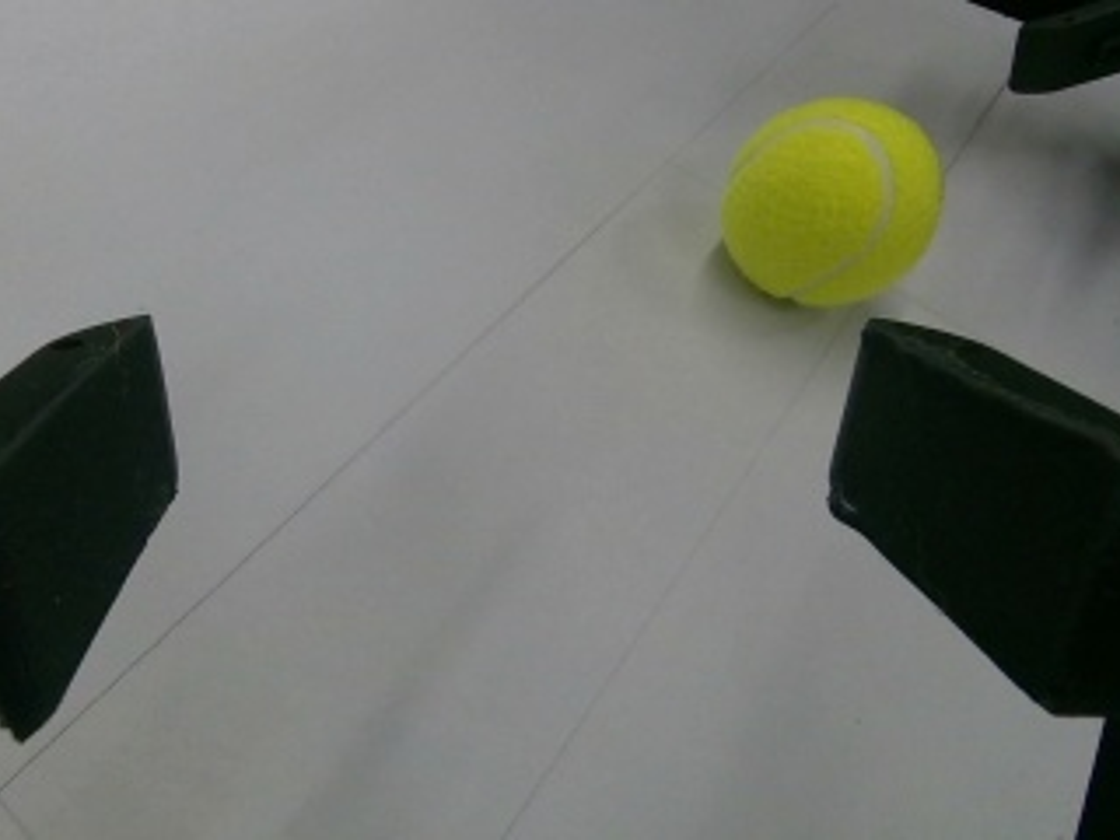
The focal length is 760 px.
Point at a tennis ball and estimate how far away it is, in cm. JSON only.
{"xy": [834, 197], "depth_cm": 22.5}
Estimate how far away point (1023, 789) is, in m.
0.19
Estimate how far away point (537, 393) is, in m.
0.24
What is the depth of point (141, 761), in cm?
16.9
